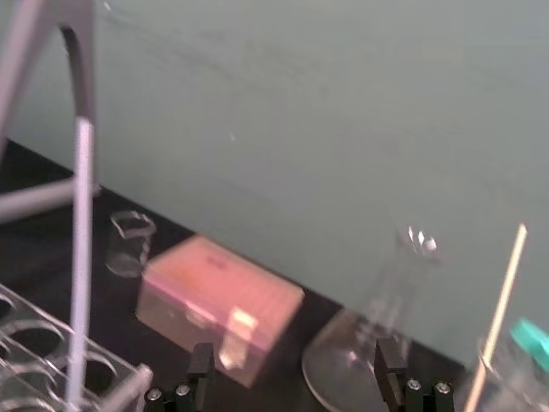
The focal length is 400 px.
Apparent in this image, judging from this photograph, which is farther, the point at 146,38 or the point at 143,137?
the point at 143,137

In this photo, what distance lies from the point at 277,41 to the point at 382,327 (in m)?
0.52

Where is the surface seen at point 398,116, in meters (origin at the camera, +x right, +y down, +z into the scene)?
(0.194, -0.141, 0.633)

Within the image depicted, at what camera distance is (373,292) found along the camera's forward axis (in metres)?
0.31

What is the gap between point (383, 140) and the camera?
0.65m

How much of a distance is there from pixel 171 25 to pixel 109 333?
1.942 ft

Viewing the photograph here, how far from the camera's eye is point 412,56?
0.60 metres

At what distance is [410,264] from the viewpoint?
11.39 inches

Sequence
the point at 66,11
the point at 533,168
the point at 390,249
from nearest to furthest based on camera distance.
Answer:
the point at 66,11 → the point at 533,168 → the point at 390,249

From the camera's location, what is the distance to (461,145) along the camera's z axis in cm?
61.3

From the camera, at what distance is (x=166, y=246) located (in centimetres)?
45.3

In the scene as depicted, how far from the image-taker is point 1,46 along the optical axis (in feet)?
2.86

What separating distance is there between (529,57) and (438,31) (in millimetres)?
128

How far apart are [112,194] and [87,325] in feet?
0.77

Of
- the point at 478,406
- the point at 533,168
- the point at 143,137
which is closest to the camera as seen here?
the point at 478,406

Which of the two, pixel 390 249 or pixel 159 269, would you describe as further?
pixel 390 249

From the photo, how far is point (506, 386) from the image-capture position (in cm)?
26.9

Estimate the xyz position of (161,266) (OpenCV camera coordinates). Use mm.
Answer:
(-92, 49, 324)

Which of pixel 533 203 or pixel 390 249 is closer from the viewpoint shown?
pixel 533 203

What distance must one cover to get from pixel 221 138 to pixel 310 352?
49.4 centimetres

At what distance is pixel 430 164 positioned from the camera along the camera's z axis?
63.5cm

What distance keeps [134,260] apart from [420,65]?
0.49 m

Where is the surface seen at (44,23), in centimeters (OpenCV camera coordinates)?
(-19.7, -15.7, 34.3)
